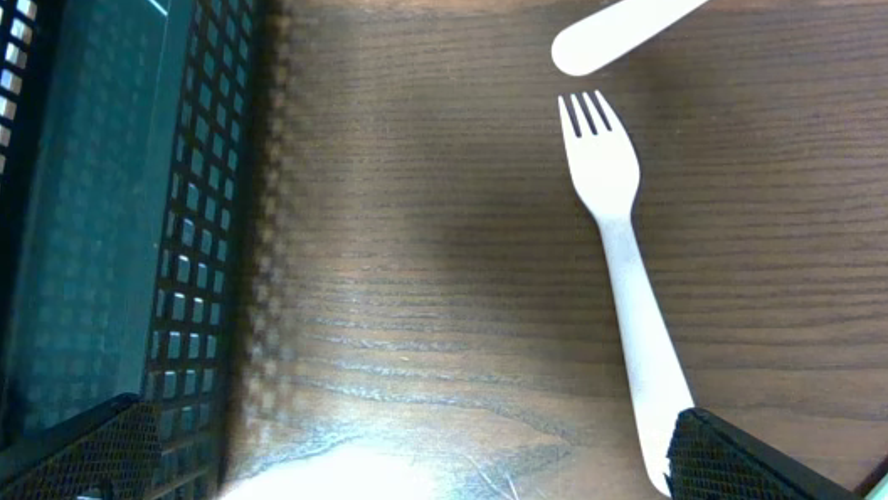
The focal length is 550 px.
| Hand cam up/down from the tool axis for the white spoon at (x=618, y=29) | up |
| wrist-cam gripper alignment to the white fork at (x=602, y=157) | right by 3.0 inches and up by 0.5 inches |
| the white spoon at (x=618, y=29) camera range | 9.1 inches |
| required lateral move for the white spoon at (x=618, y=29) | right |
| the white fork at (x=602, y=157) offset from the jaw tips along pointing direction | 5.4 inches |
